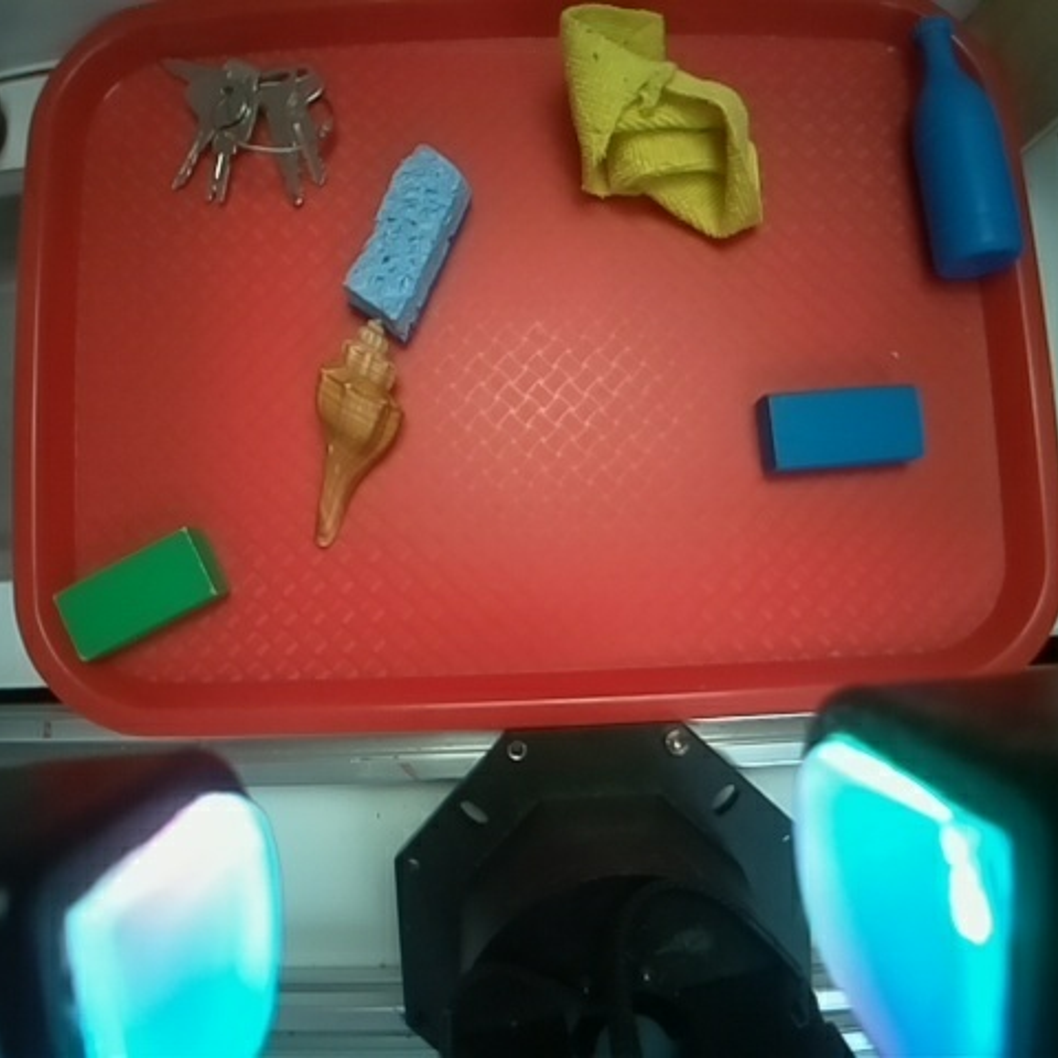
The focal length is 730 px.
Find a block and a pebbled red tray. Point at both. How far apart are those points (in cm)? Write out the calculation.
Block: at (170, 578), depth ≈ 27.7 cm
Pebbled red tray: at (571, 549), depth ≈ 28.8 cm
Offset in the image plane ≈ 15.6 cm
Depth offset = 28.8 - 27.7 = 1.1 cm
Straight-line distance = √(offset in the image plane² + depth offset²) = √(15.6² + 1.1²) = 15.6 cm
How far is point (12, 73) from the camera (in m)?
0.302
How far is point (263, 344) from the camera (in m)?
0.293
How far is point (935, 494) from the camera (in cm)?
29.1
